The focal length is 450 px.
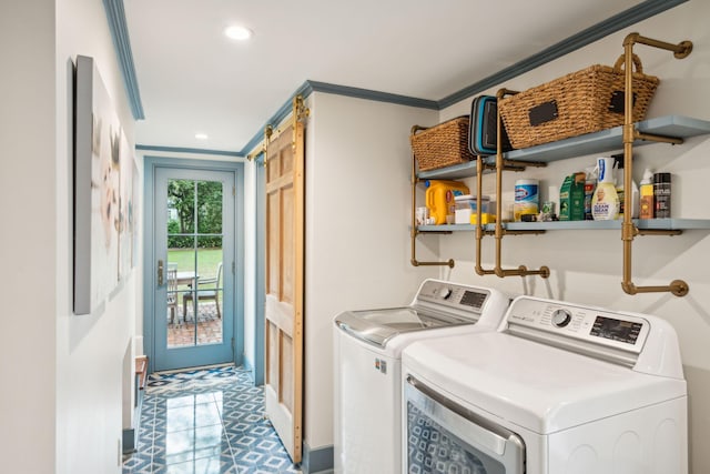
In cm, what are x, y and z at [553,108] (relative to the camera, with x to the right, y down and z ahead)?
(74, -48, 167)

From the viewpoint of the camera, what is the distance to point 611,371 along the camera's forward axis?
140cm

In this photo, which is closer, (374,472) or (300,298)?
(374,472)

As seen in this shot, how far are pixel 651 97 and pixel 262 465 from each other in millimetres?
2712

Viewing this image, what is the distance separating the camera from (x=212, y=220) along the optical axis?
181 inches

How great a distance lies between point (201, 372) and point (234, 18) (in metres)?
3.61

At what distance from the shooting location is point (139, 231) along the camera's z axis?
4.15 metres

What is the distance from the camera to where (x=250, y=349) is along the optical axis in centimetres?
438

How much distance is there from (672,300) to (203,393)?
3.52m

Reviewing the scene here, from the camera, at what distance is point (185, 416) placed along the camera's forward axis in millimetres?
3365

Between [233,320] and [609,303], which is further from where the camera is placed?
[233,320]

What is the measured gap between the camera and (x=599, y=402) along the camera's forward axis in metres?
1.21

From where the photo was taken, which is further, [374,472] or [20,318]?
[374,472]

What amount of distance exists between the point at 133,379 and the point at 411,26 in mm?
2789

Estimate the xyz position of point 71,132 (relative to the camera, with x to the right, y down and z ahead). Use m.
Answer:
(-0.68, -0.25, 1.07)

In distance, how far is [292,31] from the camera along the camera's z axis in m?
1.89

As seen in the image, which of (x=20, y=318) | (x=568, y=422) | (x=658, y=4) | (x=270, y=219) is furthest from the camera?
(x=270, y=219)

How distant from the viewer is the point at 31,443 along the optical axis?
2.98ft

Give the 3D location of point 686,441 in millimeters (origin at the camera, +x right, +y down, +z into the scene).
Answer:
(1045, 644, 1404)

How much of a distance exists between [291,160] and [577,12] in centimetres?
169

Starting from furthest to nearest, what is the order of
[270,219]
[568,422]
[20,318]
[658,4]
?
[270,219] > [658,4] > [568,422] > [20,318]

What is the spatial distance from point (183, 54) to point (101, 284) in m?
1.32

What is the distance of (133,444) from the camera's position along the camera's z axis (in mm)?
2838
